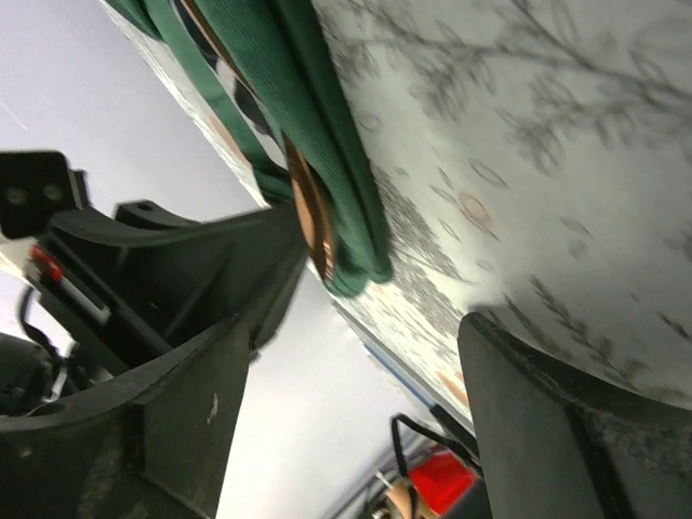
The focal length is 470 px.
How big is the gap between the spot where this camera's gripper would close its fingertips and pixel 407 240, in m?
0.031

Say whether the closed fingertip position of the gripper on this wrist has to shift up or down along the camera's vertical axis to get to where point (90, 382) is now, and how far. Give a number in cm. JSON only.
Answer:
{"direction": "down", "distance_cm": 3.7}

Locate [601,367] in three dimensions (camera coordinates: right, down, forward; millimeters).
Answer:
(55, 23, 99)

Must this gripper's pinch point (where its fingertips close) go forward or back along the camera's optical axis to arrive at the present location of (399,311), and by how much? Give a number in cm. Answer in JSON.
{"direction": "forward", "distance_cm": 10.1}

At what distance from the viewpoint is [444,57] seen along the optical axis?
70 mm

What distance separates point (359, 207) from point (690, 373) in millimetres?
85

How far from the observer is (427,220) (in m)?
0.122

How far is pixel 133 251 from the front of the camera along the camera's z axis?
199 mm

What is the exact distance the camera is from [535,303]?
0.341 ft

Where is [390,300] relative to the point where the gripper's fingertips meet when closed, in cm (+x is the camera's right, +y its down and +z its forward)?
(2.1, 0.1, 9.7)

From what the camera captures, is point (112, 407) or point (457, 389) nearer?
point (112, 407)

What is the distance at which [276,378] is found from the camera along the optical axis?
59.6 centimetres

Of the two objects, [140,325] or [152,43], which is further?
[152,43]

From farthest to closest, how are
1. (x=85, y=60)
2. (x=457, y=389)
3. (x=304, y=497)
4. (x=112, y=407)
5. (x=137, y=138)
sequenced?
(x=304, y=497) > (x=137, y=138) > (x=85, y=60) > (x=457, y=389) > (x=112, y=407)

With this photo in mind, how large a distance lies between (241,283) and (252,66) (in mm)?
103

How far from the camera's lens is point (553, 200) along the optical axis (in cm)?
7.3

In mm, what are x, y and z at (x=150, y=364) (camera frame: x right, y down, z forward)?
(-42, 23, 101)

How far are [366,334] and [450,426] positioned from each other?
0.499 ft

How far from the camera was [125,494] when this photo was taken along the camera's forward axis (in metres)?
0.072

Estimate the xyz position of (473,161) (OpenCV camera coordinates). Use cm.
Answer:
(2.3, -1.8, 8.4)

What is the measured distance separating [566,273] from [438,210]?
0.036 metres

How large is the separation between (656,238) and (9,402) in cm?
26.9

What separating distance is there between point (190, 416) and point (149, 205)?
17.3 cm

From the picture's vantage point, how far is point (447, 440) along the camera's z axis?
0.415 m

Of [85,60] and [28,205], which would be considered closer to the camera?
[28,205]

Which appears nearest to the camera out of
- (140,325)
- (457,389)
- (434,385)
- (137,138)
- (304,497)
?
(140,325)

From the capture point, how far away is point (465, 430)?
385mm
